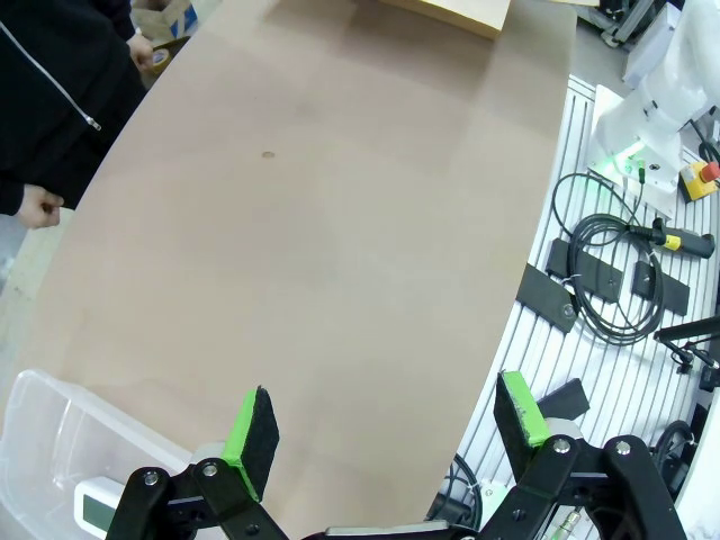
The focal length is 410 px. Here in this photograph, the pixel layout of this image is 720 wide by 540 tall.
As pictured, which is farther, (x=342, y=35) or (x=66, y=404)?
(x=342, y=35)

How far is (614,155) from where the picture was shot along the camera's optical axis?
2.148 ft

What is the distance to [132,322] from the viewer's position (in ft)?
1.48

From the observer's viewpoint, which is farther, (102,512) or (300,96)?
(300,96)

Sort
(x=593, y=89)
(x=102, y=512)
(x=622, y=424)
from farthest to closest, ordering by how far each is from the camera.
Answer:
(x=593, y=89), (x=622, y=424), (x=102, y=512)

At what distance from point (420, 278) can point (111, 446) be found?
17.47 inches

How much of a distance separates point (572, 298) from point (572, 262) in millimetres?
60

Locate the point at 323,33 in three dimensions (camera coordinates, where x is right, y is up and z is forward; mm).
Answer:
(-55, 371, 554)

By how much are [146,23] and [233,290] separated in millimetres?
1832

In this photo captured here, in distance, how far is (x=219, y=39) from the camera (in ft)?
1.80

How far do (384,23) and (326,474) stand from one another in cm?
64.4

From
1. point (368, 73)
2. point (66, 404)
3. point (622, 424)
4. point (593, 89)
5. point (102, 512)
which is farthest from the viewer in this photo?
point (593, 89)

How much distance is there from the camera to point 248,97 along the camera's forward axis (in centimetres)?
52.4

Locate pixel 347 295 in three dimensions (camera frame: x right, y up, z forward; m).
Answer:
(-0.014, -0.025, 0.468)

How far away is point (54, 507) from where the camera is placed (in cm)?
35.4

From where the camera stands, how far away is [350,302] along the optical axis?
466 mm

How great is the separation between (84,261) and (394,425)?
45.3 cm

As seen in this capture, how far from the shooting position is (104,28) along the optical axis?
1.557 feet

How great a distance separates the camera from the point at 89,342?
443 mm

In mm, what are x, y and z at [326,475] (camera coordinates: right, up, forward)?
(-36, -228, 422)

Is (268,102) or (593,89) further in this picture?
(593,89)

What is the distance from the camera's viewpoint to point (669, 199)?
0.66 m

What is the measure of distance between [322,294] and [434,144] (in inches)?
9.65
